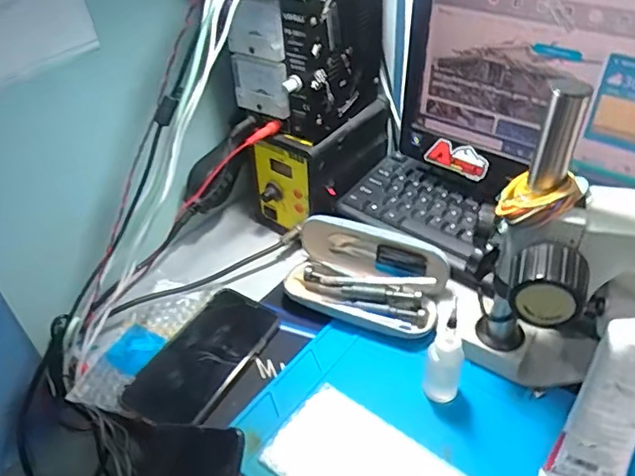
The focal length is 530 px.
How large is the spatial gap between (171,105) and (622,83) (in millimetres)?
379

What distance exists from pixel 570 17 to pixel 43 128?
48.3 cm

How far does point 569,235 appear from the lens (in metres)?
0.37

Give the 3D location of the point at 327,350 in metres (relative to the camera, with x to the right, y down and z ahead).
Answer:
(0.009, 0.111, 0.519)

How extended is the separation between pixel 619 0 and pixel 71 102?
469 millimetres

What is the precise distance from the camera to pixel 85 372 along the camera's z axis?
0.50m

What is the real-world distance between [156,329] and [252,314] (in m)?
0.10

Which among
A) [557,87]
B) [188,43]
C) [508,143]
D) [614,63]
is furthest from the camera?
[508,143]

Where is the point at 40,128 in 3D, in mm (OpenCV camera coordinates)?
(-266, -106, 506)

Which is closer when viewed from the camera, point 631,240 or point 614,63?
point 631,240

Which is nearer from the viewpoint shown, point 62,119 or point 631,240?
point 631,240

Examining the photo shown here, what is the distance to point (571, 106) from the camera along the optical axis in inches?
13.30

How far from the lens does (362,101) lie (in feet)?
1.93

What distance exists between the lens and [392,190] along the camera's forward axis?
615mm

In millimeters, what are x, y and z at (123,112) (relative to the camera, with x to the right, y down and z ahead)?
(-190, -123, 516)

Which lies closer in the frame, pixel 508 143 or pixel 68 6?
pixel 68 6

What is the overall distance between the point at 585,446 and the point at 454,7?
1.264ft

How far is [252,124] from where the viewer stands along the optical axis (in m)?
0.56

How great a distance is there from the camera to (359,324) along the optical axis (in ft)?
1.74

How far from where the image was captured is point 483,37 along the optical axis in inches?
18.98

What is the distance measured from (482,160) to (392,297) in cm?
16.9

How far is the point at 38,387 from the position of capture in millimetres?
530

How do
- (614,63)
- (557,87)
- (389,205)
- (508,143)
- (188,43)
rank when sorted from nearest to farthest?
(557,87) → (614,63) → (188,43) → (508,143) → (389,205)
